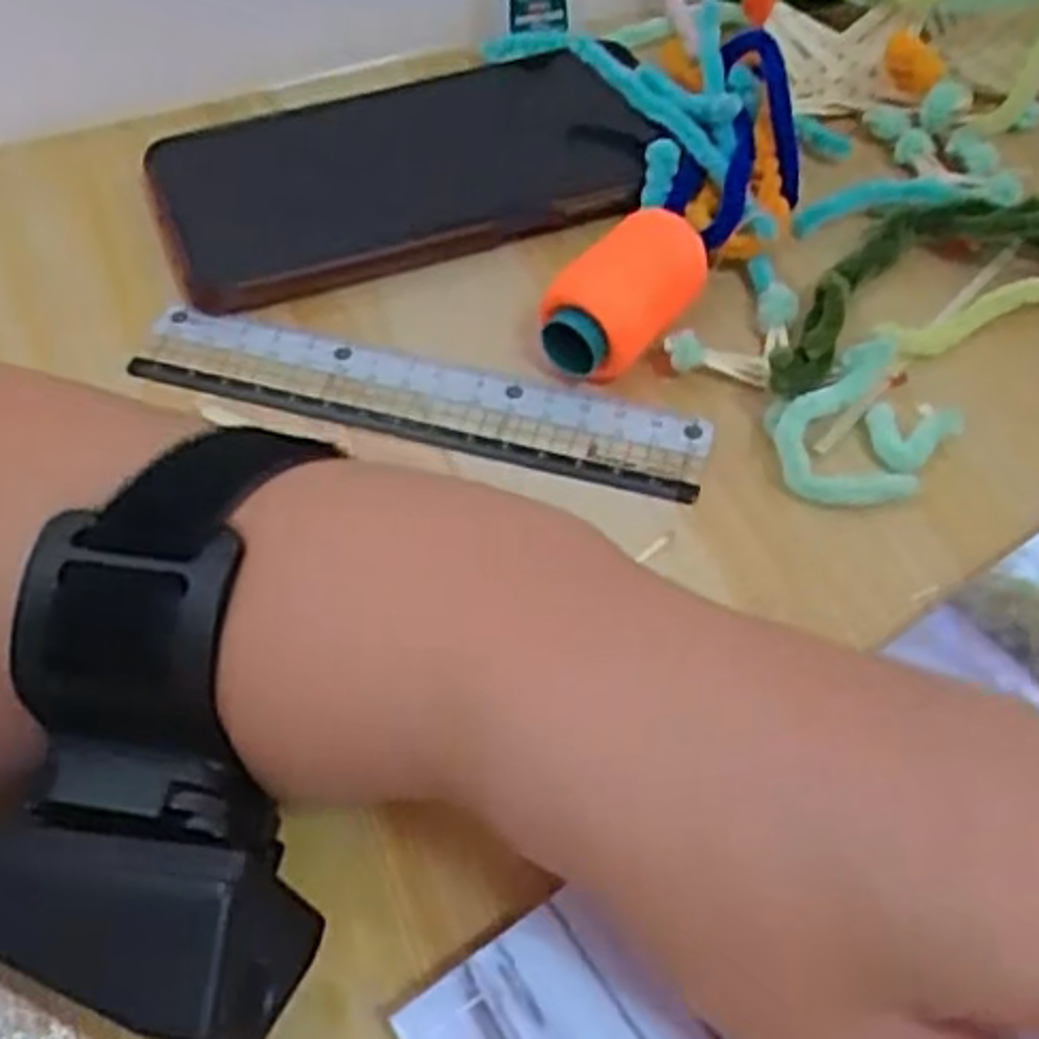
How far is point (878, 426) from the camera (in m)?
0.307
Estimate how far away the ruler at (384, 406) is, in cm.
33.0
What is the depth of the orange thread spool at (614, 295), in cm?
33.3
